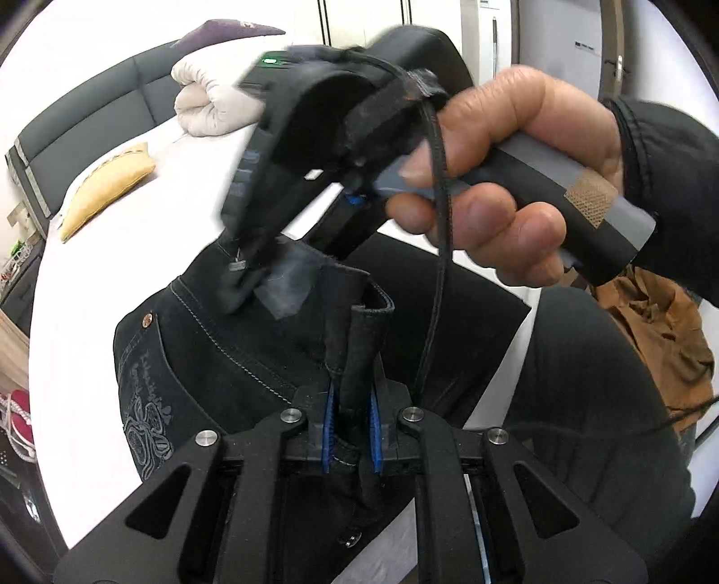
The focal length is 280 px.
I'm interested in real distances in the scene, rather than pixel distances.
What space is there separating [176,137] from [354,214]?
1581 mm

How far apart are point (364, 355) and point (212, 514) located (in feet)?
0.208

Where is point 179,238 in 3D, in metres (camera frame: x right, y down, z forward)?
(-0.282, -0.092, 0.370)

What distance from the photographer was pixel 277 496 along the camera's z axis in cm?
4.7

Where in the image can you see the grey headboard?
(90, 112)

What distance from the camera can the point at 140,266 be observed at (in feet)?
1.109

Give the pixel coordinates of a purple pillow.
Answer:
(234, 32)

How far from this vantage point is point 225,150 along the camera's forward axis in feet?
2.212

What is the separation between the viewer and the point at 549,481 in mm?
44

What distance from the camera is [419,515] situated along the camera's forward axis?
0.048 m

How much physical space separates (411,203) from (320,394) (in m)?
0.074

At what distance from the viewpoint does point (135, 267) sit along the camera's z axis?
0.338m

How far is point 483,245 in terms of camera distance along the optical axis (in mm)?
92

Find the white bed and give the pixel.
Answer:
(90, 279)

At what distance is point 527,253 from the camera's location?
0.083m

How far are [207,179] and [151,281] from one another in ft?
1.097

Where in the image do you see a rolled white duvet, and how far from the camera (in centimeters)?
(210, 103), 73.2 centimeters

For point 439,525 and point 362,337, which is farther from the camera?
point 362,337

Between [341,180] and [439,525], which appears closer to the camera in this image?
[439,525]

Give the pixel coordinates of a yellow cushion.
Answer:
(107, 189)

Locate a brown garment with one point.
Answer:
(661,332)

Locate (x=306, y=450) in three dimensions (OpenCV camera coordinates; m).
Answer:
(-0.013, 0.041, 0.065)

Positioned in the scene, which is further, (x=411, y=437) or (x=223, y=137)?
(x=223, y=137)
